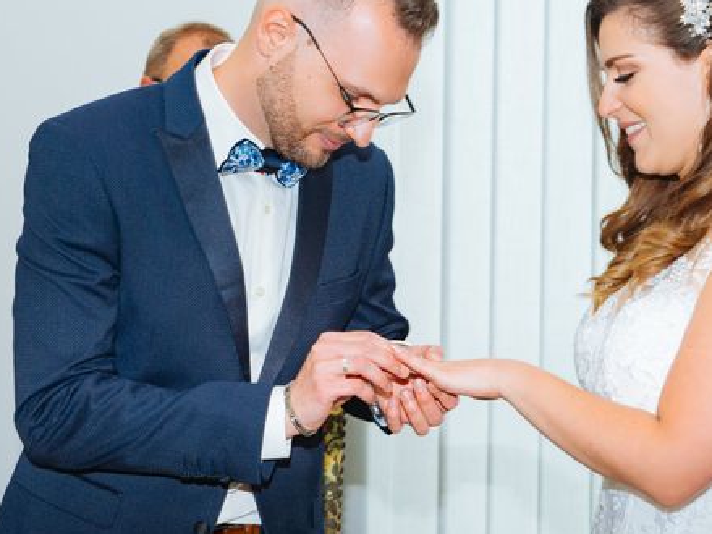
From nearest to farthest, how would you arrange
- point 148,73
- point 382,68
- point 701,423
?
point 701,423, point 382,68, point 148,73

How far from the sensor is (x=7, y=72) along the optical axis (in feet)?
11.0

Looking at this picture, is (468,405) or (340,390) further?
(468,405)

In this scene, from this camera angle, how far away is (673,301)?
5.40 ft

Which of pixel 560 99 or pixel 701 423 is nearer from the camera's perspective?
pixel 701 423

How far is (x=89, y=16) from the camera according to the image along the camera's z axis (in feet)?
10.9

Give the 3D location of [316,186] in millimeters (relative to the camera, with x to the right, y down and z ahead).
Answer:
(-67, -135, 1932)

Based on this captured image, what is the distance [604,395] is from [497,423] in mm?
1619

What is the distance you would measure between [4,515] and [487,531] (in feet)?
5.95

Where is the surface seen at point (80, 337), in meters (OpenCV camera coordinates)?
(-0.40, 0.10, 1.65)

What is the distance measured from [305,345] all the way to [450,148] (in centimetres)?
153

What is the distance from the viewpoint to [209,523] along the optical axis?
175cm

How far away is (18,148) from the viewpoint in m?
3.35

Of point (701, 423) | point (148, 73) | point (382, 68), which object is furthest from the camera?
point (148, 73)

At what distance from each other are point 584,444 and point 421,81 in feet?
6.09

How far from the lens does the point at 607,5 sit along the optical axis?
1771mm

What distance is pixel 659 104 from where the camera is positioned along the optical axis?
5.60 feet

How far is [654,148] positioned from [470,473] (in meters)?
1.74

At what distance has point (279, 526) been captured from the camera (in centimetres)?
183

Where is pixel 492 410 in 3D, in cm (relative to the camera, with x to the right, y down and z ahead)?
(40, 42, 328)

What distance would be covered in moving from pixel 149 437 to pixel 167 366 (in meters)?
0.13

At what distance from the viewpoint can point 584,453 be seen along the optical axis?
157 cm

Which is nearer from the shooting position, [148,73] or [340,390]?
[340,390]
